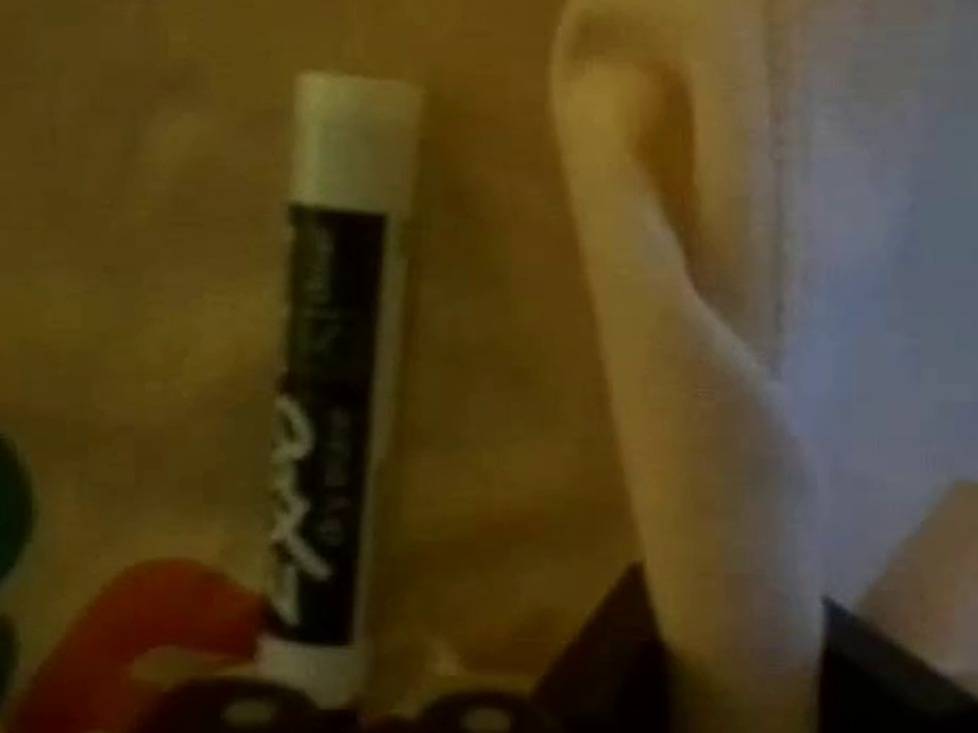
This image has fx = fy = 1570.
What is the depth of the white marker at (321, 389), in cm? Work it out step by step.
Physical size ≈ 1.6 cm
Endpoints: (279, 387), (390, 394)
Size in pixels = √((390 - 279)² + (394 - 387)²) = 111 px
Distance = focal length · physical size / size in pixels = 1570 · 1.6 / 111 = 22.6 cm
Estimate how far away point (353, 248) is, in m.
0.224
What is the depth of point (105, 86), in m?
0.235
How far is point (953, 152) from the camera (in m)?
0.235
